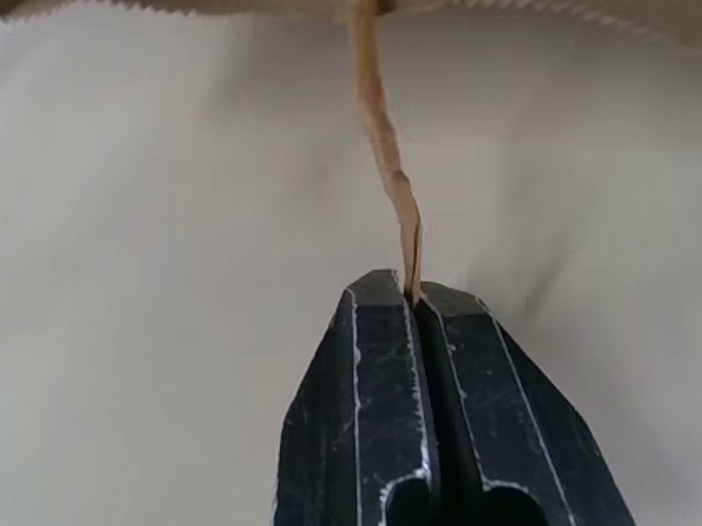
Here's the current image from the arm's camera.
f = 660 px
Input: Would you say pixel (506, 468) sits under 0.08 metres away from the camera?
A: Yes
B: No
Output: A
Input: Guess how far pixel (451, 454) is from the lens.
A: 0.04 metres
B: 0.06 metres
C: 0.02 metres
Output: B
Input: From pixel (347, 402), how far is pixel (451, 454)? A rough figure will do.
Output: 0.01 metres
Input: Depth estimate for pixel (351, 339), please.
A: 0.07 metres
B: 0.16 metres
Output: A
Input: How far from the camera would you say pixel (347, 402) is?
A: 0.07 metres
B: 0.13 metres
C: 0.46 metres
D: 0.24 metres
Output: A
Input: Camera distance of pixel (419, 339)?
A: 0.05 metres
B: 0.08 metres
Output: B
